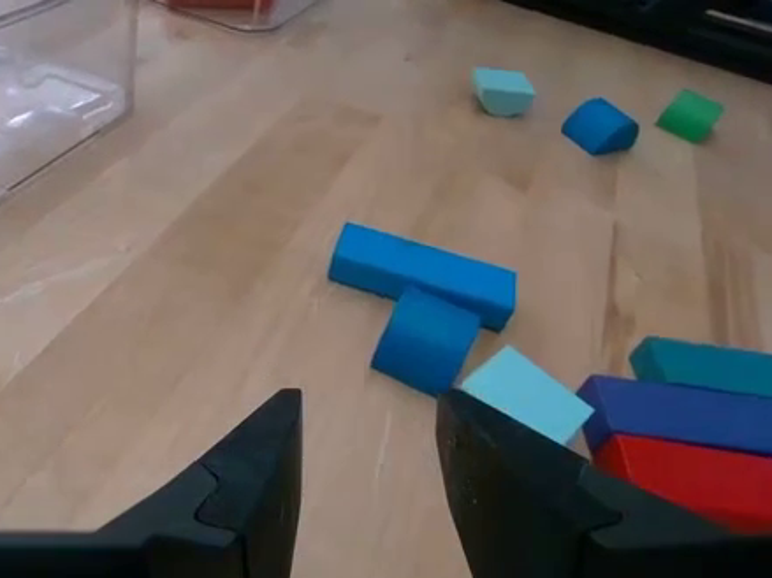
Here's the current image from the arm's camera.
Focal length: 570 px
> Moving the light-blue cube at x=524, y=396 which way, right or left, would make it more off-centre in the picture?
Right.
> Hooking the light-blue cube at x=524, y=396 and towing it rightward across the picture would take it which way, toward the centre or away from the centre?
Away from the centre.
